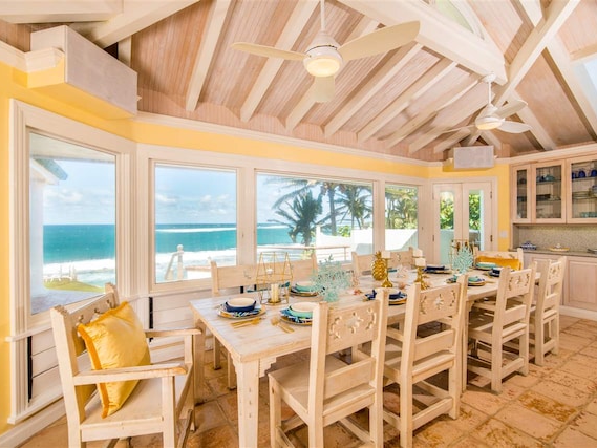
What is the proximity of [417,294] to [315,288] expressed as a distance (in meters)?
0.74

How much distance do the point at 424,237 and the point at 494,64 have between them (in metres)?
2.80

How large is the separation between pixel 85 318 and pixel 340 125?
3.42 m

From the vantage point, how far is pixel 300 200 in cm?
405

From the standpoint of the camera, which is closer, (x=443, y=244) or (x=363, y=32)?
(x=363, y=32)

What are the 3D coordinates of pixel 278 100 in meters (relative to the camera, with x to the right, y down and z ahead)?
(-0.24, -1.42, 3.34)

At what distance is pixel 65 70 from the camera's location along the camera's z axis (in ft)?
5.87

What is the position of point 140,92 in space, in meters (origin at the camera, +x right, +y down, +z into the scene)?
(-1.53, -1.26, 2.74)

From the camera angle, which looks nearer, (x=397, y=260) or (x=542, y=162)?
(x=397, y=260)

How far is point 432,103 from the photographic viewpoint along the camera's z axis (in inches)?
153

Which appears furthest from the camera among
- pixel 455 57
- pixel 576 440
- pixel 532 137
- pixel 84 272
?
pixel 532 137

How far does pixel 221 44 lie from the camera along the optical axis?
2.48 m

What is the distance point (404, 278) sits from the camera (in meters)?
2.77

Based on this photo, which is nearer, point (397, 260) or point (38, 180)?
point (38, 180)

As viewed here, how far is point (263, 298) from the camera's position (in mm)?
2146

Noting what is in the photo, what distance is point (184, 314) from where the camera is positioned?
3.02 m

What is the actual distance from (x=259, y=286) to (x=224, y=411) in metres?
1.13

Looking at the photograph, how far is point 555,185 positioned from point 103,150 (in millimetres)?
5954

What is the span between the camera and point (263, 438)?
6.01 ft

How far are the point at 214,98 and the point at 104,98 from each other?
1.22 metres

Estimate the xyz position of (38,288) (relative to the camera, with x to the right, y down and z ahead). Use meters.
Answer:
(-1.88, 0.46, 2.01)

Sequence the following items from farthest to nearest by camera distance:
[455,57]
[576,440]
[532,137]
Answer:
[532,137], [455,57], [576,440]

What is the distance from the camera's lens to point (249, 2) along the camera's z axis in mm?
2162
